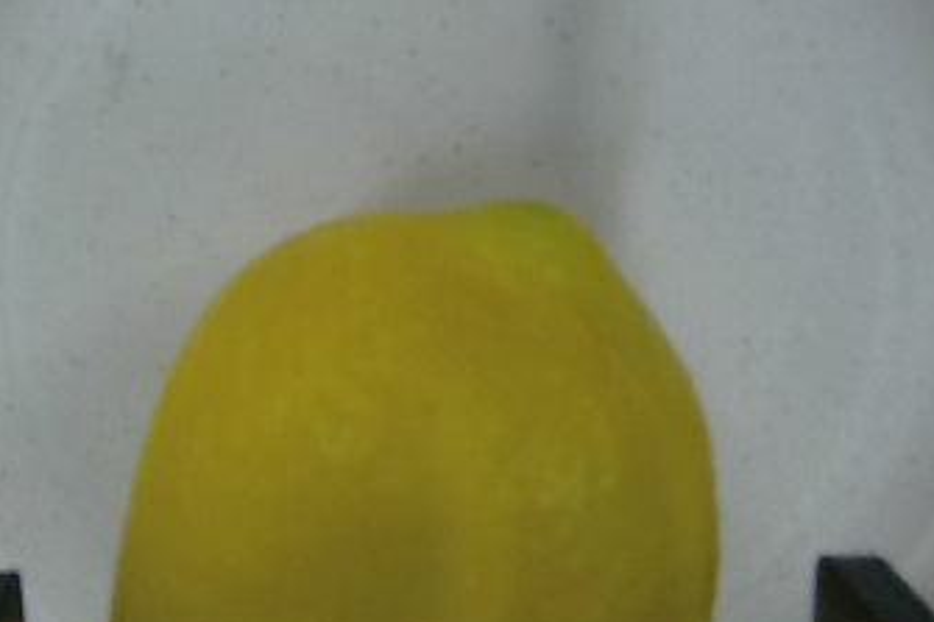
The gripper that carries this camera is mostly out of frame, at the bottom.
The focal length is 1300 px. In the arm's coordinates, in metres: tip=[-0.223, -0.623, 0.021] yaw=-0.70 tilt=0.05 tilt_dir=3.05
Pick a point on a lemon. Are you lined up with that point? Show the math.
Lemon: pixel (416, 564)
Where the gripper would land: (410, 592)
Gap right in the image ≈ 0.000 m
Gap up in the image ≈ 0.021 m
Image right, in the arm's axes = (cos(yaw), sin(yaw)) = (cos(-0.70), sin(-0.70)) = (0.765, -0.644)
Image up, in the arm's axes = (-sin(yaw), cos(yaw)) = (0.644, 0.765)
Move = gap right × image right + gap up × image up = 0.000 × (0.765, -0.644) + 0.021 × (0.644, 0.765) = (0.014, 0.016) m
Target = tip + move = (-0.223, -0.623) + (0.014, 0.016) = (-0.209, -0.607) m
Length of the move = √(0.014² + 0.016²) = 0.021 m
Lined up (within 0.02 m)? 0.021 ≥ 0.02, so no
